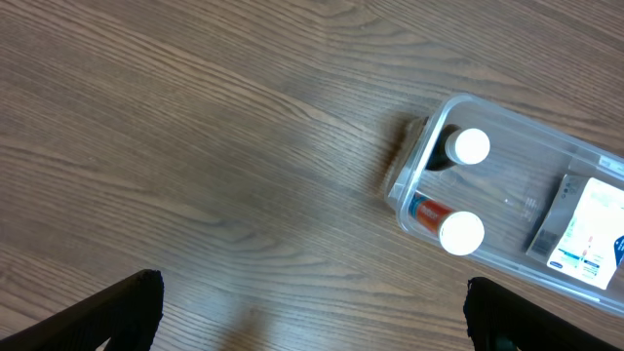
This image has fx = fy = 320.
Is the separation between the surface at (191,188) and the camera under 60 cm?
Yes
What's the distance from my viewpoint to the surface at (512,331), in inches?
2.9 in.
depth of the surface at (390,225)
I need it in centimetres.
It's about 38.0 cm away.
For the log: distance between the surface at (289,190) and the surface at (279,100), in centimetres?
Roughly 10.3 cm.
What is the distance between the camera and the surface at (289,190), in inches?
That's 14.6 in.
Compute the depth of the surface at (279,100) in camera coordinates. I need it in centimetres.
36.1 cm from the camera.
